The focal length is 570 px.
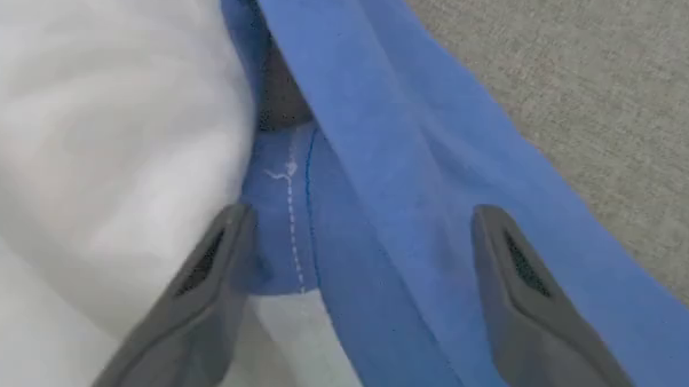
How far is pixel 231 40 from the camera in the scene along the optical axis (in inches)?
4.19

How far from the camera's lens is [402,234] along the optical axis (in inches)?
4.14

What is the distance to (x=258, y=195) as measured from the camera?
11.5 cm

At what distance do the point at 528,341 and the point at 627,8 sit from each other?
12.1 centimetres

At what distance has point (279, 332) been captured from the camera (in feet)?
0.374

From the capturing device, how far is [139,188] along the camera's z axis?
0.094 metres

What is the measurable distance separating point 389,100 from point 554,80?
69mm

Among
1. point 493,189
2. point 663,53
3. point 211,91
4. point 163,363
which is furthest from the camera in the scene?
point 663,53

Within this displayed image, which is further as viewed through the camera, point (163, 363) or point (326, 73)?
point (326, 73)

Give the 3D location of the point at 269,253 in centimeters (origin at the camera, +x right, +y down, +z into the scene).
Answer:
(-1.5, 1.2, 11.4)

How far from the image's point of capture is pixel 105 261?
91mm

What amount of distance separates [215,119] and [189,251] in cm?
2.3

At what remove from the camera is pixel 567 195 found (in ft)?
0.442

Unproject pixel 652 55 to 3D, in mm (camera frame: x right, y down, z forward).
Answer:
(88, -39, 155)

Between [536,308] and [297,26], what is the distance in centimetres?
6.4

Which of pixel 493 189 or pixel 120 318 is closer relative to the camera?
pixel 120 318

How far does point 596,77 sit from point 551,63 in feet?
0.044

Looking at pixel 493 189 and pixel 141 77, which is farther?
pixel 493 189

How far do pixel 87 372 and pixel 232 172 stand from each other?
0.038 meters

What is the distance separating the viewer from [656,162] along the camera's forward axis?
0.148m

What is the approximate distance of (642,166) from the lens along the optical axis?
5.82 inches

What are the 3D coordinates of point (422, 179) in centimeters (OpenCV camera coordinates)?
(1.5, -0.3, 10.6)

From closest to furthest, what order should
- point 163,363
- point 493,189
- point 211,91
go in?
1. point 163,363
2. point 211,91
3. point 493,189
